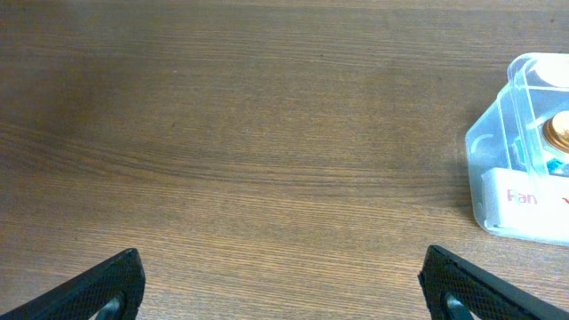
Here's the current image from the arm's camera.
Input: What's the horizontal offset of the container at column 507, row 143 from the tool tip in this view, in cm?
Output: 19.4 to the right
Input: How far back from the lens is the container, in cm?
Output: 24.9
